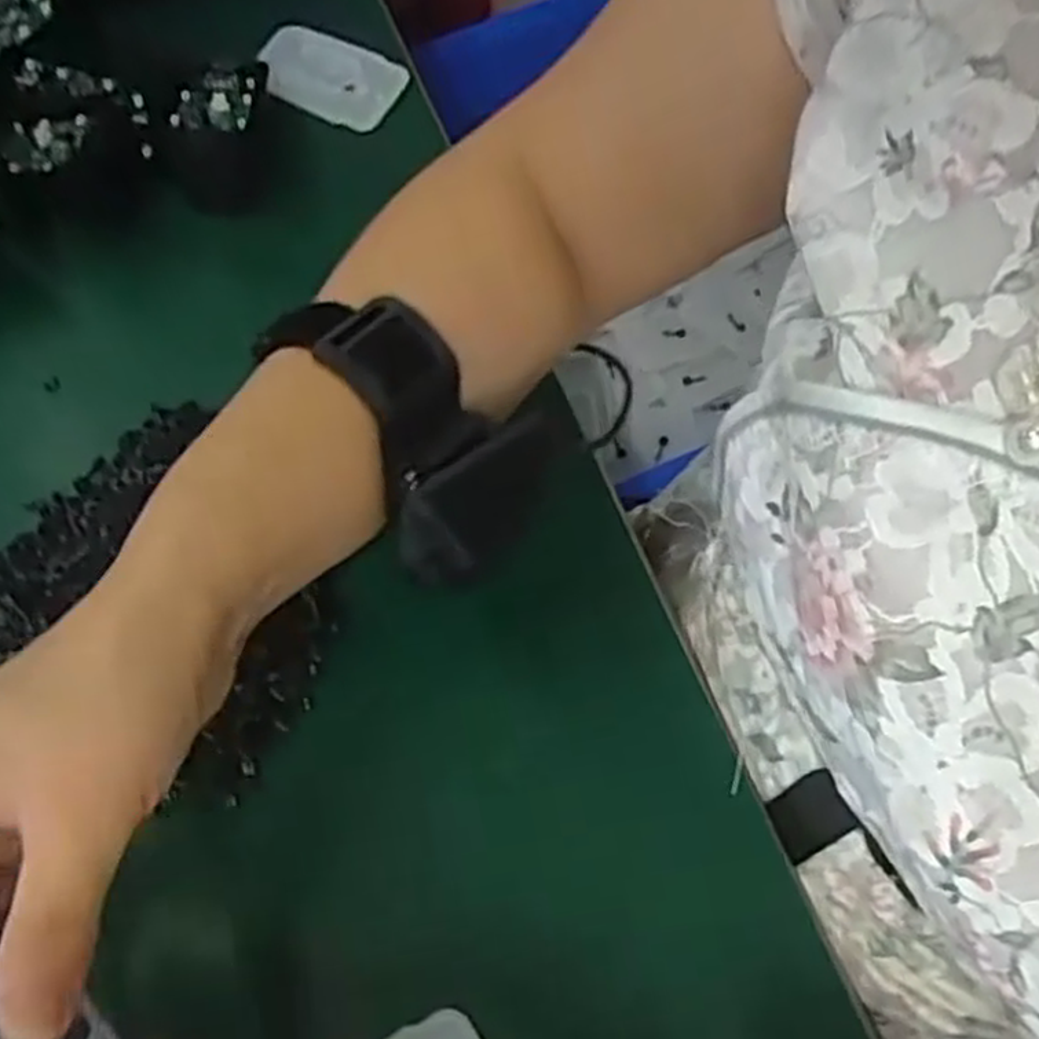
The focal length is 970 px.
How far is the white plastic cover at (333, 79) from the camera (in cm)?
45.8
